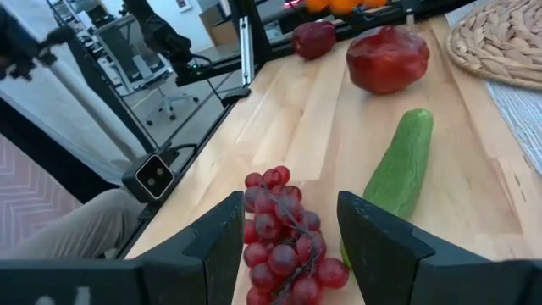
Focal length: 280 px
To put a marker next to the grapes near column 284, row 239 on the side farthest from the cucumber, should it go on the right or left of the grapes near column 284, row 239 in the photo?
Left.

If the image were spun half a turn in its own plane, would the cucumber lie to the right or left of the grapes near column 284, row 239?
Left.

